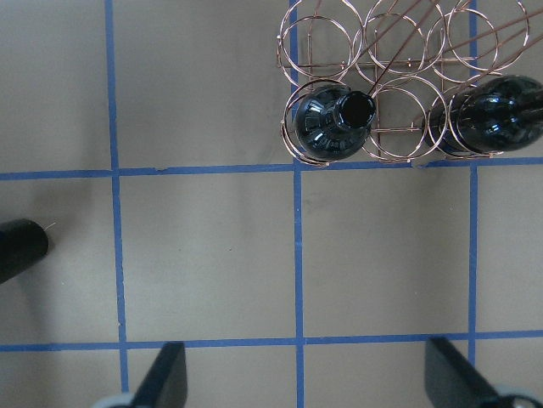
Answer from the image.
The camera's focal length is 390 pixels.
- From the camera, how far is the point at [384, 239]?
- 53.2 cm.
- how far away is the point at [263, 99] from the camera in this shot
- 52.0 cm.
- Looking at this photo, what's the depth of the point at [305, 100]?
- 37.1 cm.
